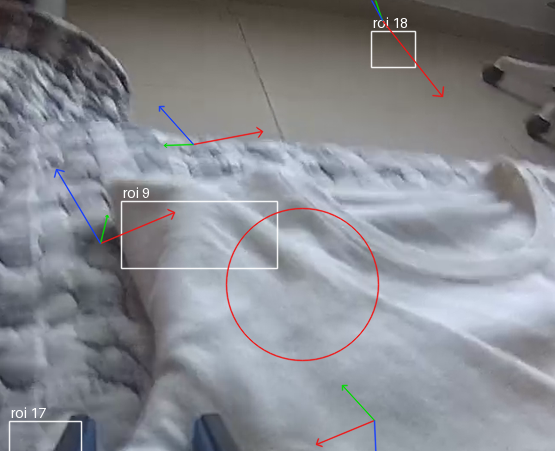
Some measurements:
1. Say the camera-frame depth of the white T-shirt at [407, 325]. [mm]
Approx. 236 mm
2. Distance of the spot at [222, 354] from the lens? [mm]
Approx. 194 mm
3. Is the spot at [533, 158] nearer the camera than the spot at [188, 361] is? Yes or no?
No
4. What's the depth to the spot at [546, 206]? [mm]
Approx. 342 mm
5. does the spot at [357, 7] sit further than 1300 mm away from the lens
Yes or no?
Yes
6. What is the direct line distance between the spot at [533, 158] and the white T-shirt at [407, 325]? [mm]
Approx. 1392 mm
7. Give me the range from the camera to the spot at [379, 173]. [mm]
Approx. 361 mm
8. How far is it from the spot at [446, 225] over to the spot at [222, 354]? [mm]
Approx. 156 mm
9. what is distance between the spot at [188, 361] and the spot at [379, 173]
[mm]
Approx. 206 mm
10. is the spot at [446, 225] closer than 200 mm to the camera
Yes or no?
No
